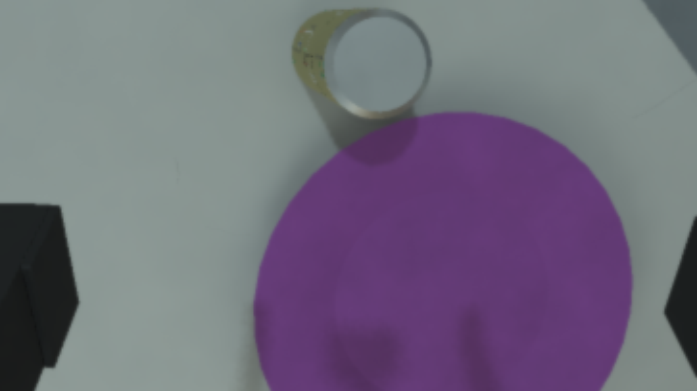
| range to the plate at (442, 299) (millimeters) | 552 |
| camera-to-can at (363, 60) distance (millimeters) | 374 |
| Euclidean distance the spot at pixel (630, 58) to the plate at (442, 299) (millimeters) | 208 |
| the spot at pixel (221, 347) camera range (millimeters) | 533 |
